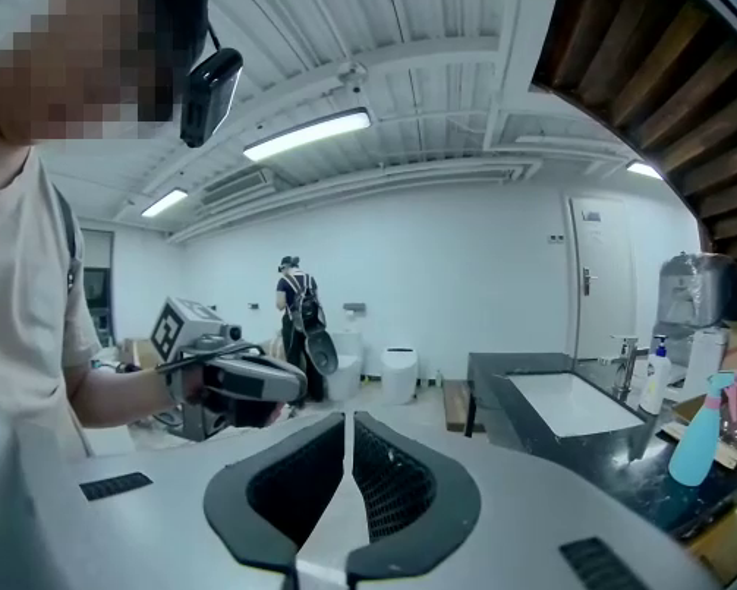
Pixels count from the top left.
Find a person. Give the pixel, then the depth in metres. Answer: 296,306, 2.0 m
